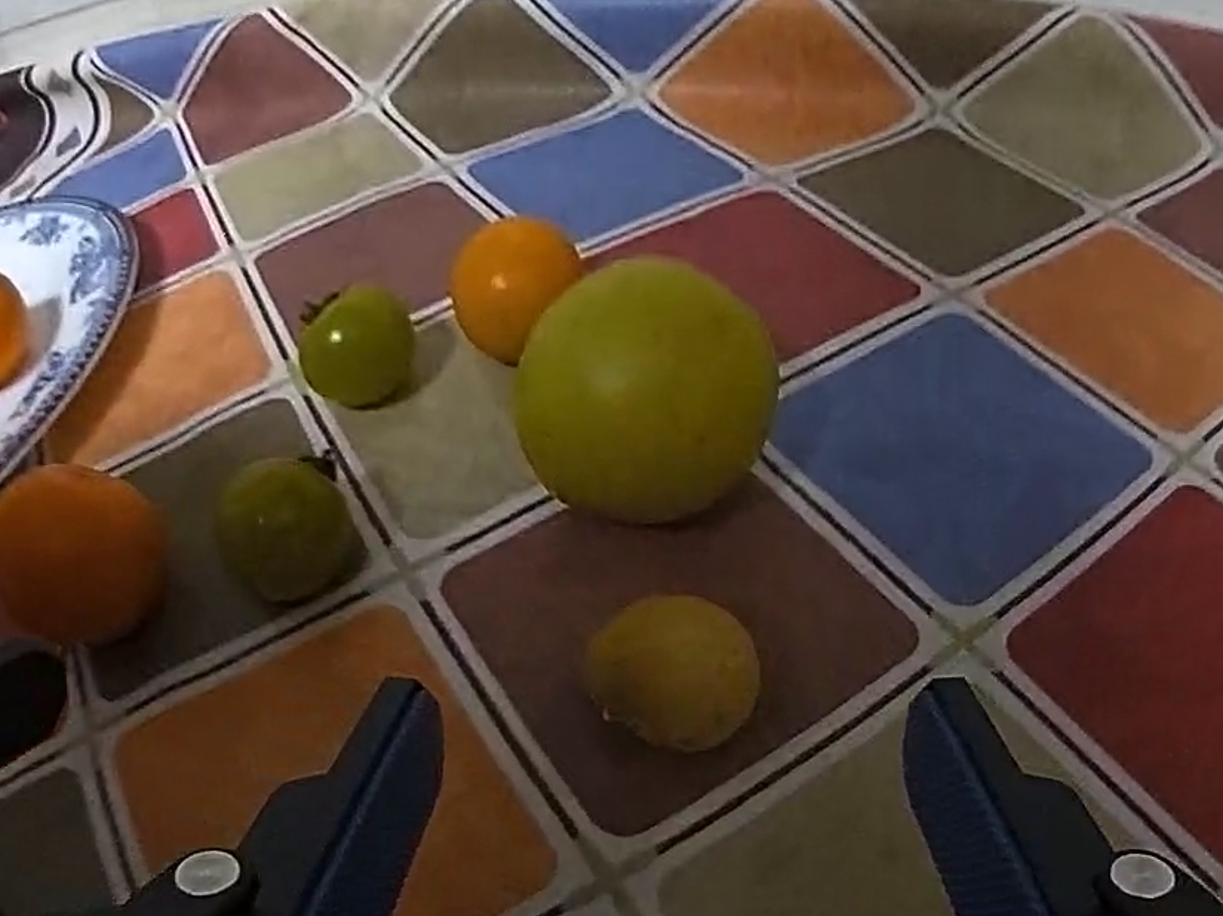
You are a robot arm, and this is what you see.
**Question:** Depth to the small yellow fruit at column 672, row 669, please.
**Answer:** About 0.138 m.

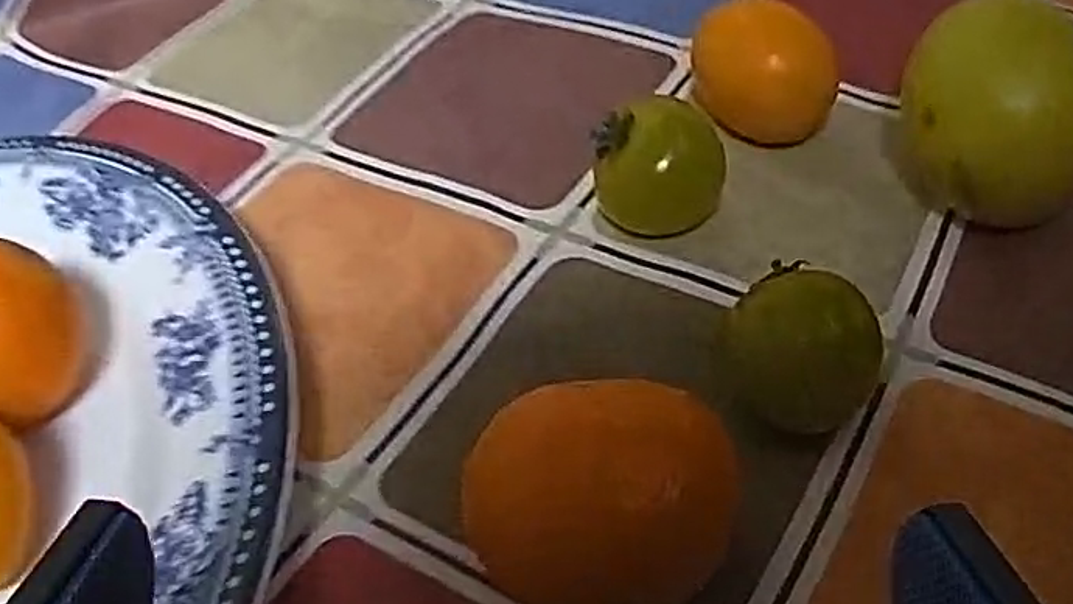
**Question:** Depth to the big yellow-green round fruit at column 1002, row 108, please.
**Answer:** About 0.171 m.

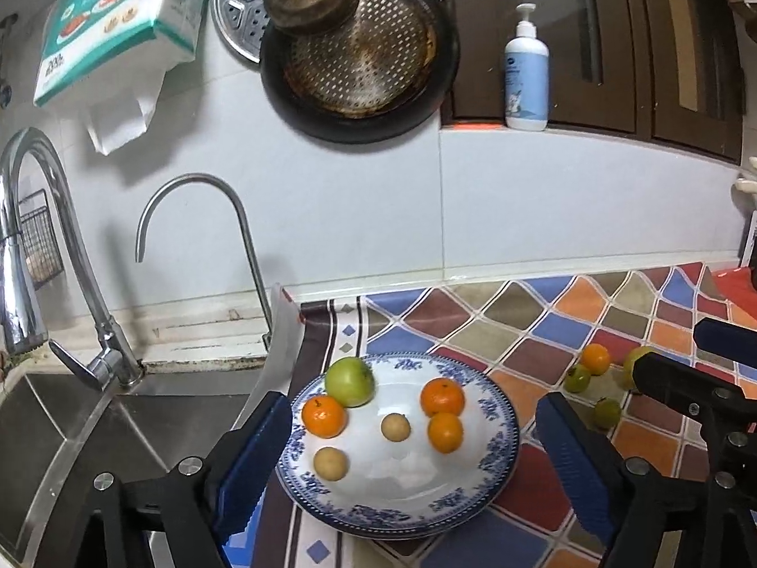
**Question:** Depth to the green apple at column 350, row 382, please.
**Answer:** About 0.311 m.

